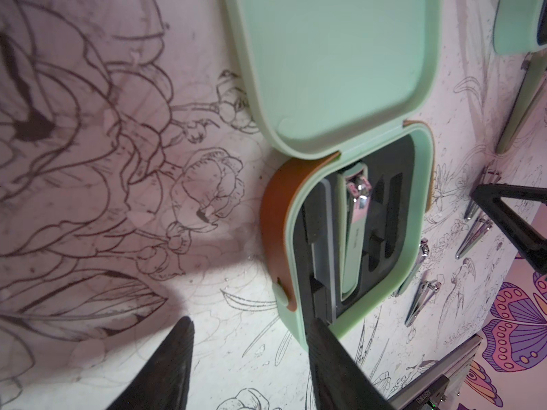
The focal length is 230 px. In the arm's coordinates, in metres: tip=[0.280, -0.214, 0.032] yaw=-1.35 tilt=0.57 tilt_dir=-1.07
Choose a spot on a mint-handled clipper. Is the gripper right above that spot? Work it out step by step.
Mint-handled clipper: pixel (358, 227)
Going straight down, the gripper lands at: (230, 299)
Offset right in the picture ≈ 0.065 m
Offset up in the picture ≈ 0.028 m
Picture right, in the arm's axes = (cos(yaw), sin(yaw)) = (cos(-1.35), sin(-1.35)) = (0.219, -0.976)
Picture up, in the arm's axes = (-sin(yaw), cos(yaw)) = (0.976, 0.219)
Move = offset right * picture right + offset up * picture up = 0.065 * (0.219, -0.976) + 0.028 * (0.976, 0.219) = (0.042, -0.057) m
Goal = tip + move = (0.280, -0.214) + (0.042, -0.057) = (0.322, -0.271) m
Length of the move = sqrt(0.042^2 + (-0.057)^2) = 0.071 m
Lined up (within 0.02 m)? 0.071 >= 0.02, so no
